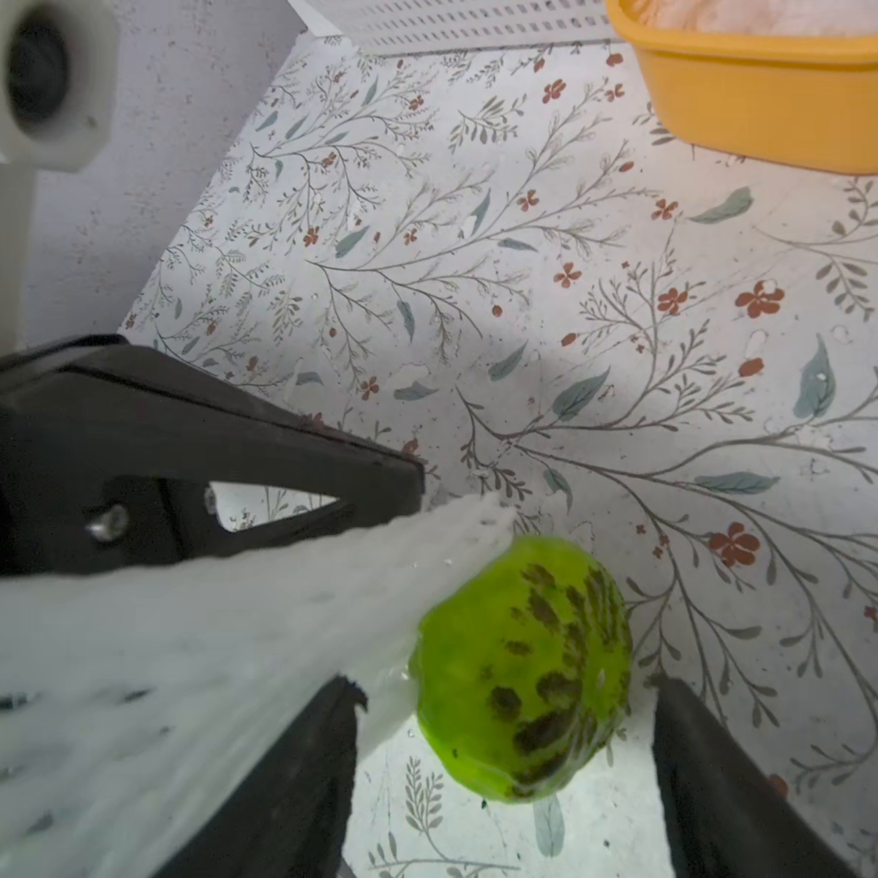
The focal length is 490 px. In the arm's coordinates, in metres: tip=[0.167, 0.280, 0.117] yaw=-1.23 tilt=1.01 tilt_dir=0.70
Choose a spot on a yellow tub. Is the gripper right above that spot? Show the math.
Yellow tub: pixel (859, 104)
Spot straight below the gripper: (599, 702)
Offset right in the image ~ 0.106 m
Offset up in the image ~ 0.174 m
Image right, in the arm's axes = (cos(yaw), sin(yaw)) = (cos(-1.23), sin(-1.23)) = (0.334, -0.942)
Image up, in the arm's axes = (-sin(yaw), cos(yaw)) = (0.942, 0.334)
Move = offset right * image right + offset up * image up = 0.106 * (0.334, -0.942) + 0.174 * (0.942, 0.334) = (0.199, -0.042) m
Target = tip + move = (0.167, 0.280) + (0.199, -0.042) = (0.366, 0.238) m
Length of the move = sqrt(0.199**2 + (-0.042)**2) = 0.203 m
Lined up (within 0.02 m)? 0.203 >= 0.02, so no
